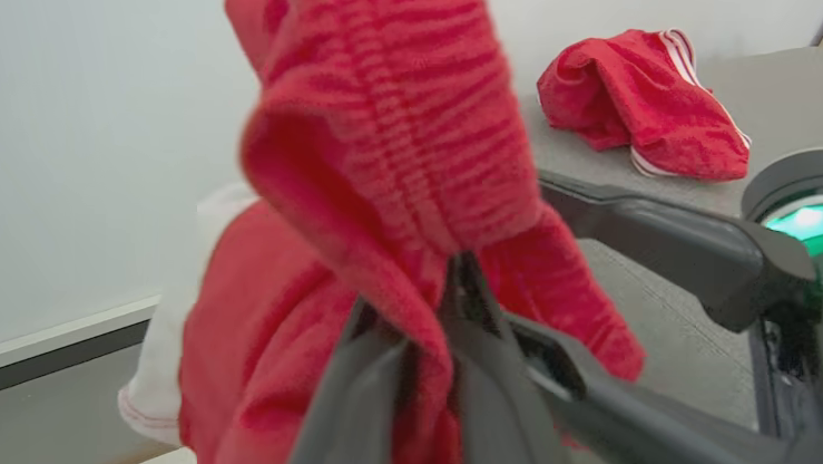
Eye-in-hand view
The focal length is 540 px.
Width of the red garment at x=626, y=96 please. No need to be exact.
About 7 inches.
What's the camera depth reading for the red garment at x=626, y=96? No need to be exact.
About 20 inches.
